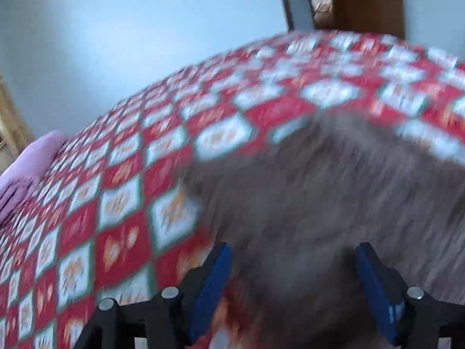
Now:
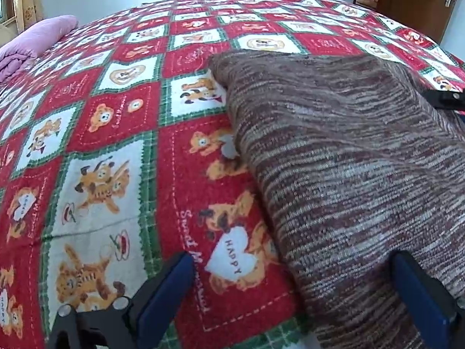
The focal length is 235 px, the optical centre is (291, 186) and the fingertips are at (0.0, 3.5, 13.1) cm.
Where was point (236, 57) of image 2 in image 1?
[196, 170]
